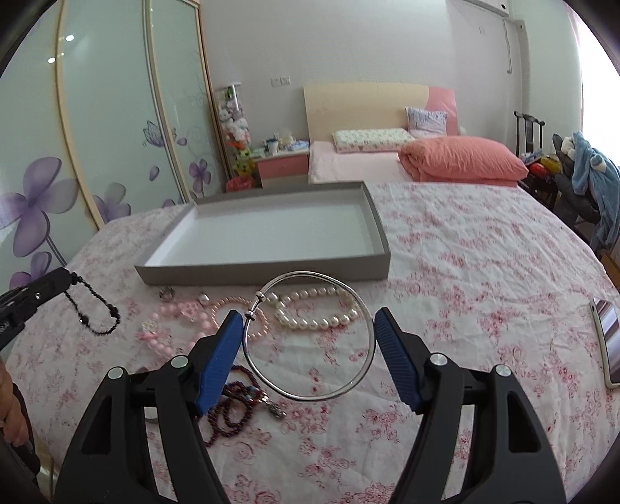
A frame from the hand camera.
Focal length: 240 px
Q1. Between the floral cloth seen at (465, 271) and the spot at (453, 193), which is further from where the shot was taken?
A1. spot at (453, 193)

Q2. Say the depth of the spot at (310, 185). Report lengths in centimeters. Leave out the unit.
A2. 40.3

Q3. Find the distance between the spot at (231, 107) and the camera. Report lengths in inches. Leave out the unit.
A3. 69.0

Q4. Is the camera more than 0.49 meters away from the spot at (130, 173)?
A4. yes

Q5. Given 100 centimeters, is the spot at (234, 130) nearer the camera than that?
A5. no

